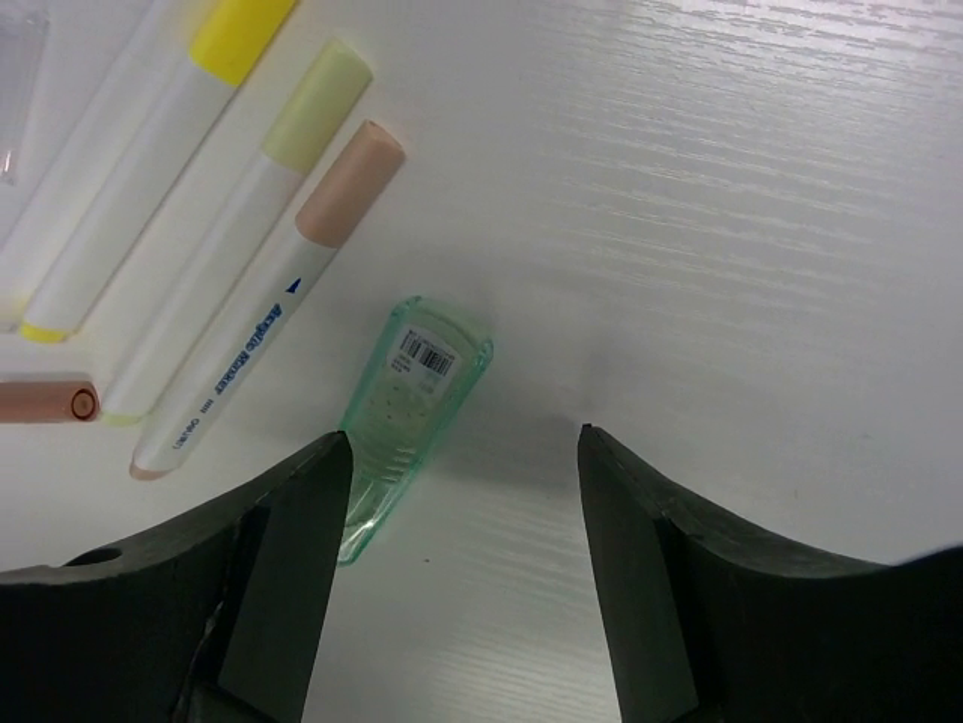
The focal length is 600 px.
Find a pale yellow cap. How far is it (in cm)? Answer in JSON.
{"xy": [336, 79], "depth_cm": 13.8}
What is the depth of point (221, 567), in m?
0.079
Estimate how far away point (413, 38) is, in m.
0.136
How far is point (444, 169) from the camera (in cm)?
14.4
